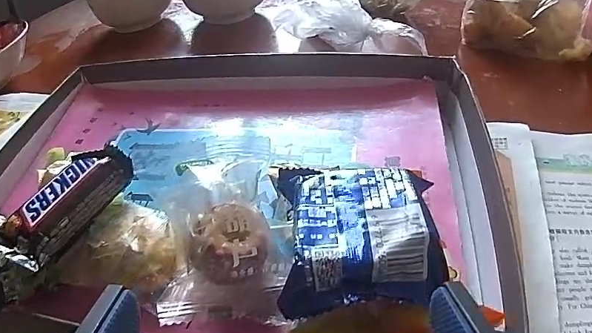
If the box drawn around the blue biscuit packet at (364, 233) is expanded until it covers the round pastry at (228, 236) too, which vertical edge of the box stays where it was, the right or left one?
right

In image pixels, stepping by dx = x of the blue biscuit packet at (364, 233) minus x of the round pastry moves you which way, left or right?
right

